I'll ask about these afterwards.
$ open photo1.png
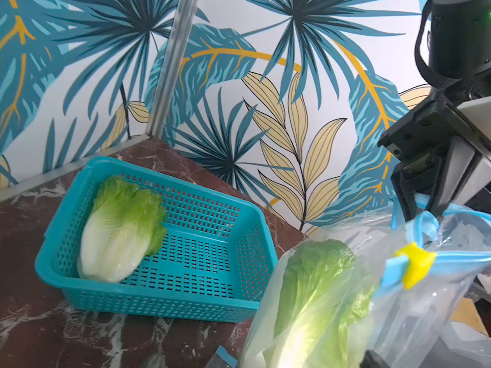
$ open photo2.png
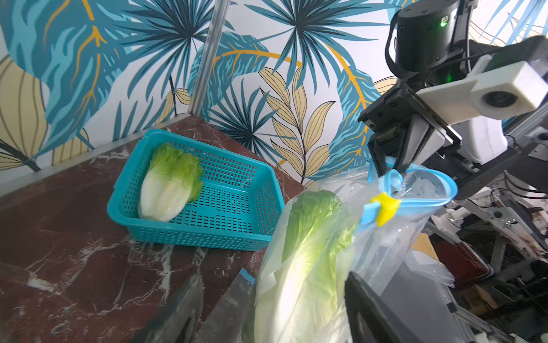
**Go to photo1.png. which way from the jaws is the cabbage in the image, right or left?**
left

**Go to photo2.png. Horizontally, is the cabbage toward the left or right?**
left

